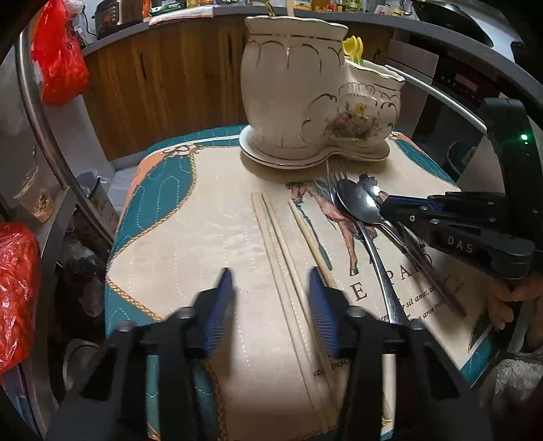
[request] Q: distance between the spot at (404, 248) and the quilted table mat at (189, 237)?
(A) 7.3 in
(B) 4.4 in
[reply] A
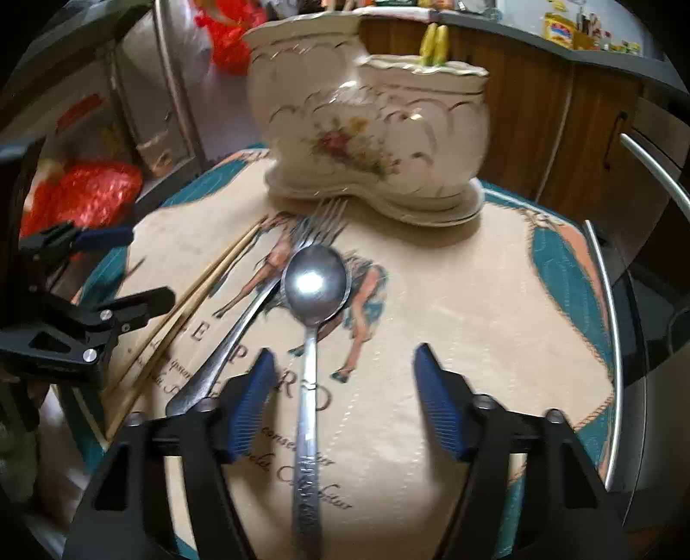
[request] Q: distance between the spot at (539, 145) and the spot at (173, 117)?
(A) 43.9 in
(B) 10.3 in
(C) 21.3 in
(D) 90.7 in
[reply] A
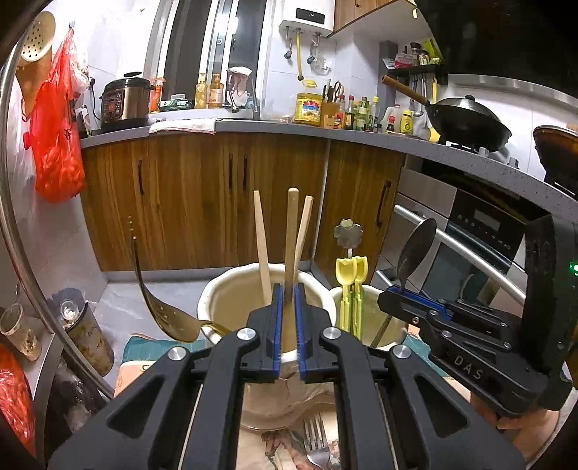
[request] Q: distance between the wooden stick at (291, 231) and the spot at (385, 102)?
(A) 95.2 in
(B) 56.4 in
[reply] B
